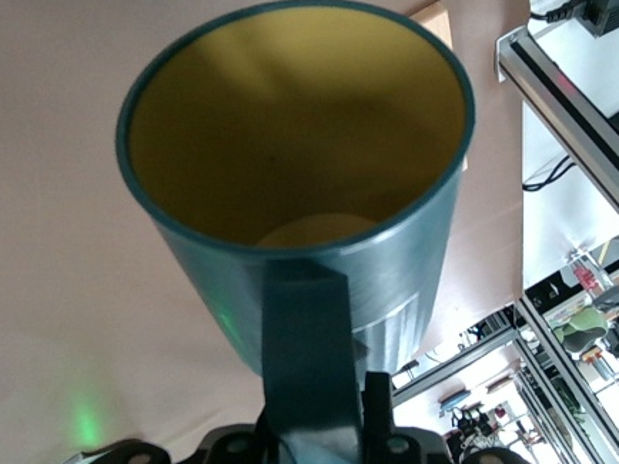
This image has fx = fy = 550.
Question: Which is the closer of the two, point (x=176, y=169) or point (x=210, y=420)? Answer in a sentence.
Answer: Of the two, point (x=176, y=169) and point (x=210, y=420), the one nearest the camera is point (x=176, y=169).

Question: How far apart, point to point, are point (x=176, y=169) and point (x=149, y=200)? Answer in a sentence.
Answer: The distance separating point (x=176, y=169) and point (x=149, y=200) is roughly 0.037 m.

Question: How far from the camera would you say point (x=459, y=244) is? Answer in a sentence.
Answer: Point (x=459, y=244) appears at a camera distance of 1.086 m.

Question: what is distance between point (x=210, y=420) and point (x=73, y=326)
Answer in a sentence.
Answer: A string stretched from point (x=210, y=420) to point (x=73, y=326) would measure 0.678 m.

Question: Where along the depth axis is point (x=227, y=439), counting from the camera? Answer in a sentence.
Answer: The distance from the camera to point (x=227, y=439) comes out to 0.125 m.

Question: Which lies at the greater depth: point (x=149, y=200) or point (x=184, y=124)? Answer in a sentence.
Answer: Seen from the camera, of point (x=149, y=200) and point (x=184, y=124) the further one is point (x=184, y=124).

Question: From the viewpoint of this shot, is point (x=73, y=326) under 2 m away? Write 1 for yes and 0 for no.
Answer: 1

